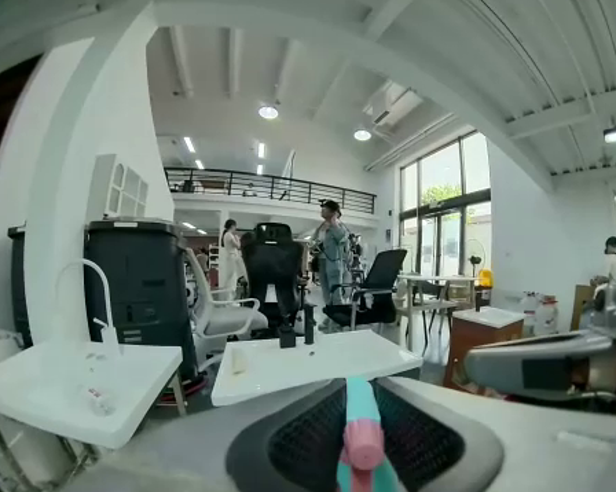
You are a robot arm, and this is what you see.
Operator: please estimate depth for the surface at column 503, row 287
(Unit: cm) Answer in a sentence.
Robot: Measured from the camera, the surface at column 503, row 287 is 279.0 centimetres away.
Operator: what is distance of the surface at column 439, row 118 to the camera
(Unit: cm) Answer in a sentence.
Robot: From the lens, the surface at column 439, row 118 is about 381.7 centimetres away.
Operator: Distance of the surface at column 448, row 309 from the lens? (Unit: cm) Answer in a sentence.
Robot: The surface at column 448, row 309 has a depth from the camera of 198.3 centimetres.
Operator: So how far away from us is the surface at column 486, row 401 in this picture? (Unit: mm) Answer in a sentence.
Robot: Relative to the camera, the surface at column 486, row 401 sits at a depth of 47 millimetres.
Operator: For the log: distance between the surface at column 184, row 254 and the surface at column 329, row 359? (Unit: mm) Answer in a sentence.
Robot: The surface at column 184, row 254 and the surface at column 329, row 359 are 1101 millimetres apart.
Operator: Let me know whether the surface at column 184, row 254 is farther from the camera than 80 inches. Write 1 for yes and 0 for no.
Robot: 0
